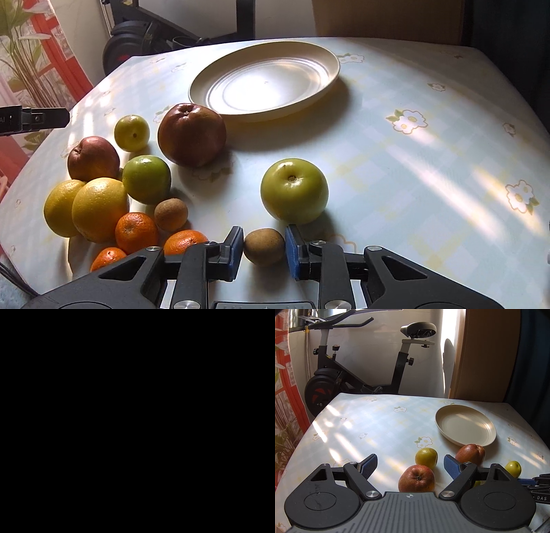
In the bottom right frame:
[request] How far apart are the yellow-green fruit at (426, 456) and the plate at (488, 442) in real space, point to point? Use inches.
[reply] 8
[request] Between the dark red apple at (471, 453) and the exercise bike at (331, 378), how far is it? Use inches.
[reply] 37
[request] What is the true 3D distance from point (466, 398) to point (346, 363)? Use inches.
[reply] 40
